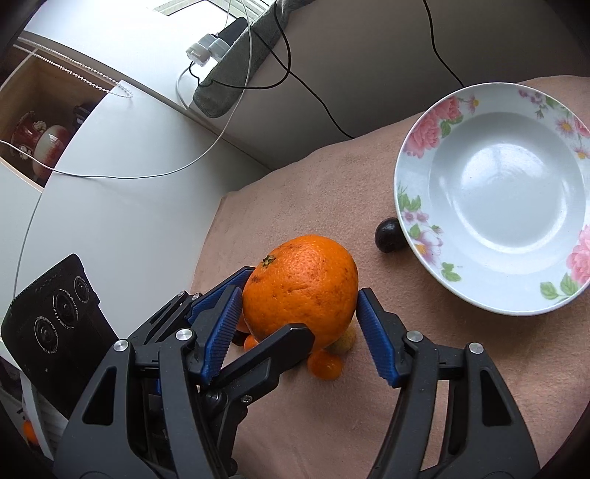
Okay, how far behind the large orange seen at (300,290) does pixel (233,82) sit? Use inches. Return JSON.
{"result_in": 10}
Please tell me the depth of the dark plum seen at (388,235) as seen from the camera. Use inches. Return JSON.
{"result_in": 6}
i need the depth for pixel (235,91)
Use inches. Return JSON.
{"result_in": 15}
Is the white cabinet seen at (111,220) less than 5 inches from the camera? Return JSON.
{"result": false}
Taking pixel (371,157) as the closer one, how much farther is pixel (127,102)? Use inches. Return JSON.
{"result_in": 4}
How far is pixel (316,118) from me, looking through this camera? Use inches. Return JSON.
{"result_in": 15}
